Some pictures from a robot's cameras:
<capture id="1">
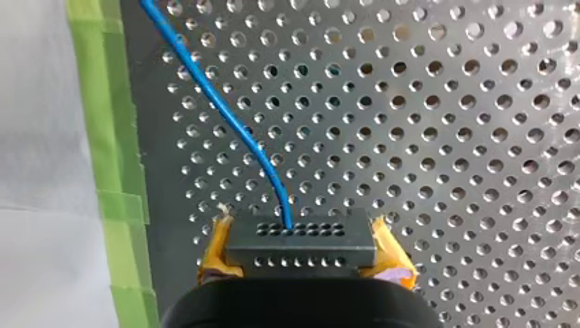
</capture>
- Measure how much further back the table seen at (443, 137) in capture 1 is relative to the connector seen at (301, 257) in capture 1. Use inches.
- Subtracting the depth of the connector seen at (301, 257) in capture 1 from that of the table seen at (443, 137) in capture 1 gives 5.8 inches.
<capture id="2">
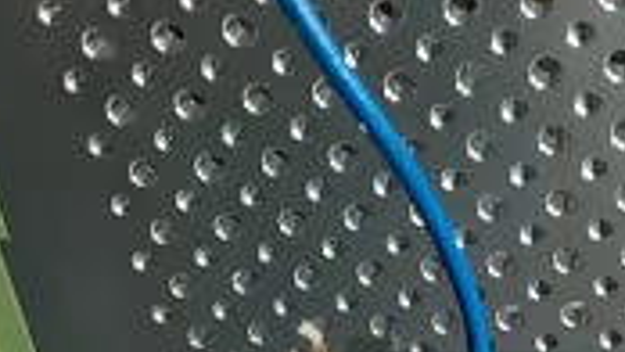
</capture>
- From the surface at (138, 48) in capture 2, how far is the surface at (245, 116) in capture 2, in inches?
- The estimated distance from the surface at (245, 116) in capture 2 to the surface at (138, 48) in capture 2 is 1.3 inches.
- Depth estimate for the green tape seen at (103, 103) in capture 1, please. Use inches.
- The image puts the green tape seen at (103, 103) in capture 1 at a depth of 11.8 inches.
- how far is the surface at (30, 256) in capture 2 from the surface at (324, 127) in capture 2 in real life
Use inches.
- The 3D distance between the surface at (324, 127) in capture 2 and the surface at (30, 256) in capture 2 comes to 4.2 inches.
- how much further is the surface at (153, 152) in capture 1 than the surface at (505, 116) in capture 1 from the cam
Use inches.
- Relative to the surface at (505, 116) in capture 1, the surface at (153, 152) in capture 1 is further back by 2.3 inches.
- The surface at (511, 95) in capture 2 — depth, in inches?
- The camera is separated from the surface at (511, 95) in capture 2 by 11.4 inches.
